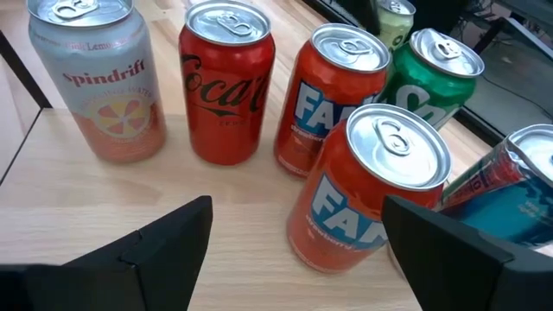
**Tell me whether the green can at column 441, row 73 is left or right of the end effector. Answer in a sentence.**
To grasp the green can at column 441, row 73, the jaws have to slide right.

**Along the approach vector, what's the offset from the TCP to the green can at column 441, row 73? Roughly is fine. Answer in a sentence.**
Ignoring sideways offset, the green can at column 441, row 73 is ahead of the fingertips along the tool axis by 0.10 meters.

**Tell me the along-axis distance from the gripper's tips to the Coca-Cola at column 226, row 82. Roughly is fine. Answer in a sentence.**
The Coca-Cola at column 226, row 82 lies ahead of the gripper tips, along the gripper axis, by 0.09 meters.

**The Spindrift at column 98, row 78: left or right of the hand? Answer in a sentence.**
Measured against the claw, the Spindrift at column 98, row 78 lies left.

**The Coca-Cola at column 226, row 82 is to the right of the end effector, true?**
No

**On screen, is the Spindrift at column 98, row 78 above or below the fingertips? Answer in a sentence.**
The Spindrift at column 98, row 78 appears above the fingertips in the shot.

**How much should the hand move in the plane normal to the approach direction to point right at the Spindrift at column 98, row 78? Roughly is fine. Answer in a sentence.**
In the tool frame, pointing the fingers straight at the Spindrift at column 98, row 78 calls for a shift of 0.12 meters left and 0.04 meters up.

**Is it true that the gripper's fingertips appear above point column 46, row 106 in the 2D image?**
No.

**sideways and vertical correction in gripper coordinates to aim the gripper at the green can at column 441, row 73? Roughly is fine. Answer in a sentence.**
Aligning the claw with the green can at column 441, row 73 in gripper coordinates takes 0.10 meters right and 0.04 meters up.

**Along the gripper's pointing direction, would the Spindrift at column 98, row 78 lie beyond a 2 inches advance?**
Yes

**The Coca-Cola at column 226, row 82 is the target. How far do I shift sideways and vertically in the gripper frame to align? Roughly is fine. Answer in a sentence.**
The in-plane displacement from the gripper axis to the Coca-Cola at column 226, row 82 amounts to 0.04 meters left and 0.04 meters up.

